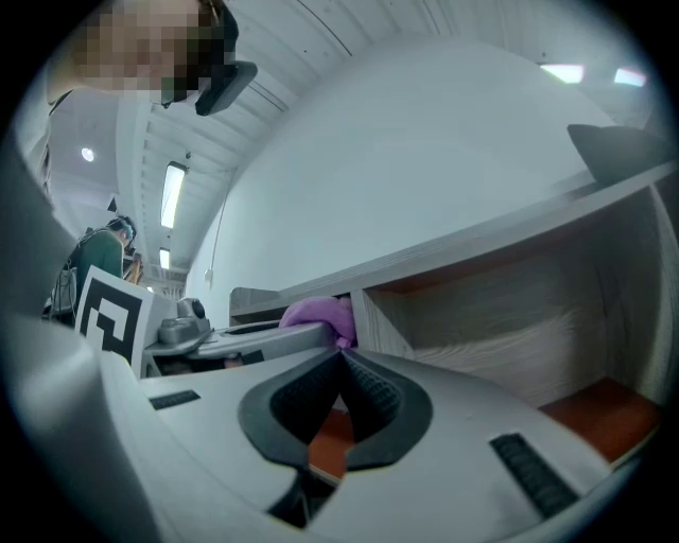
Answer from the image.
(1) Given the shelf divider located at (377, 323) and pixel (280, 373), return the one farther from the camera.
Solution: the shelf divider located at (377, 323)
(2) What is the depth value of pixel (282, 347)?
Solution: around 10.0 centimeters
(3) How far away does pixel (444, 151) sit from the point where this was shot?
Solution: around 22.3 centimeters
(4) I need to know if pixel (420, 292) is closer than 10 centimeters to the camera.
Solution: no
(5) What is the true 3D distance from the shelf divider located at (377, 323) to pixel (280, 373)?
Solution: around 9.1 centimeters
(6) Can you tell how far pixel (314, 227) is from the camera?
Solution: around 38.8 centimeters
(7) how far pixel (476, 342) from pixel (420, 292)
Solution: around 10.4 centimeters
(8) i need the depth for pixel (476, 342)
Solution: around 16.0 centimeters
